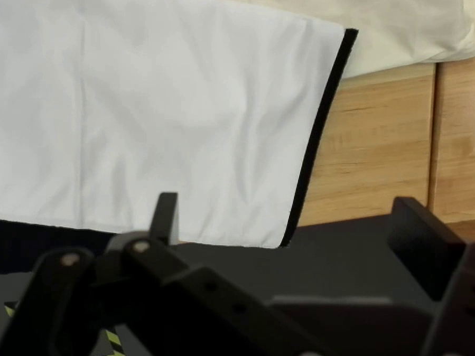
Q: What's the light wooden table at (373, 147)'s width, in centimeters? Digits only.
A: 13.3
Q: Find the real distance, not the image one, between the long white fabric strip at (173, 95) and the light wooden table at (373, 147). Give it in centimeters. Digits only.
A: 24.5
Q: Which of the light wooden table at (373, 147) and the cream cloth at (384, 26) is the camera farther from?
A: light wooden table
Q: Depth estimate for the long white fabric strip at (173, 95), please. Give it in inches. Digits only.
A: 17.1
